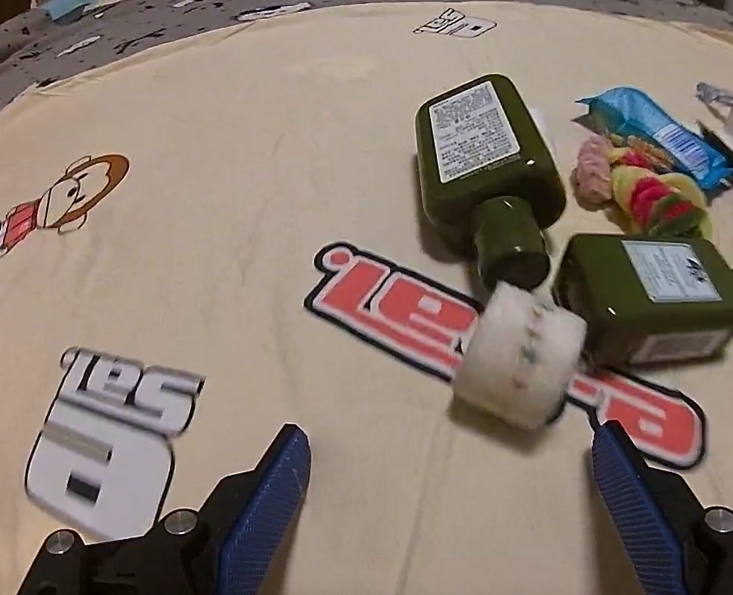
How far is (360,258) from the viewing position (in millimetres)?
171

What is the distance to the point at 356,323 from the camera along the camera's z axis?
5.91 inches

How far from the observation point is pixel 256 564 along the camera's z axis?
7.9 centimetres

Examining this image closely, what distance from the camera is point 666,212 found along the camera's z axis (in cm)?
14.7

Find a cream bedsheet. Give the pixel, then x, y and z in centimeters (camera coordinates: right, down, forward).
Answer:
[231,293], at (-5.1, -0.2, 16.6)

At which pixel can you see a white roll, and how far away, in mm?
(519, 358), 106 mm

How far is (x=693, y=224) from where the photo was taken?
14.2cm

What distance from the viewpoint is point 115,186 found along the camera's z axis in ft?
0.798

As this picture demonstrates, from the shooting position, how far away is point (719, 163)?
18.4cm

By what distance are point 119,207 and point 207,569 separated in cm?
21.5

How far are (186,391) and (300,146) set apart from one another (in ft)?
0.484

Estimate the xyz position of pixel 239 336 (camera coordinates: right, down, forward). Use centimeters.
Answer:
(-4.3, 1.3, 15.2)

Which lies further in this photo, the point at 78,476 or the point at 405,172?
the point at 405,172

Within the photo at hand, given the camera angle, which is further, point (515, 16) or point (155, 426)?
point (515, 16)

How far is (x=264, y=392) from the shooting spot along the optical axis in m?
0.136

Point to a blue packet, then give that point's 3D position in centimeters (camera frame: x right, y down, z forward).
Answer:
(660, 133), at (14.9, -8.9, 19.4)

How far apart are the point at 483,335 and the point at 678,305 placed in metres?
0.065

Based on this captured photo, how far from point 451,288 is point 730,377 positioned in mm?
106

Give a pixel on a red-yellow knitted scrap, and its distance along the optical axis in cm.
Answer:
(649, 192), 15.6 cm

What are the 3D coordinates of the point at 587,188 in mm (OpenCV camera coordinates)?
(94, -49, 180)
